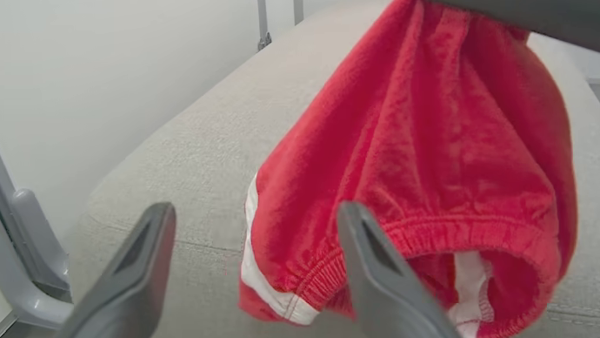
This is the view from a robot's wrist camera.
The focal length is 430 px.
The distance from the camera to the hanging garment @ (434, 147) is 18.2 cm.
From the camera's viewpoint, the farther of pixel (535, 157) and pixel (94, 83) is pixel (94, 83).
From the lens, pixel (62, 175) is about 70.2 cm away.
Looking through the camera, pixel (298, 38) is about 79.2 cm away.
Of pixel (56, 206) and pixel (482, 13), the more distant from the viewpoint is pixel (56, 206).
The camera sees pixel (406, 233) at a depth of 17.8 cm.
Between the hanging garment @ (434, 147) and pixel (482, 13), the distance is 5.3 cm.
